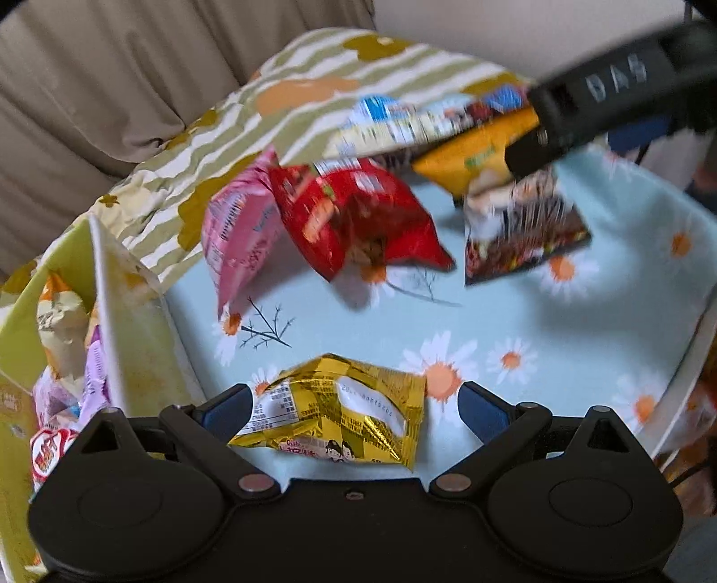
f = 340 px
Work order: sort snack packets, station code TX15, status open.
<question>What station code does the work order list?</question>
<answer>Station code TX15</answer>
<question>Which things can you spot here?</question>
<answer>I can see a black gripper, several colorful snack packets, a blue daisy-print surface, a striped flowered cloth, a yellow-green box of packets and a grey-brown curtain-like fabric.</answer>
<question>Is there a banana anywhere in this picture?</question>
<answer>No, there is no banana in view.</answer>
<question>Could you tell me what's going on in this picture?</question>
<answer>A black gripper reaches over a daisy-print surface scattered with shiny, colorful snack packets, with a box holding more packets at the left.</answer>
<question>From the green box at (130, 314), how far is the daisy-print cloth at (516, 314) in cm? Return JSON.</question>
<answer>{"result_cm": 27.2}</answer>
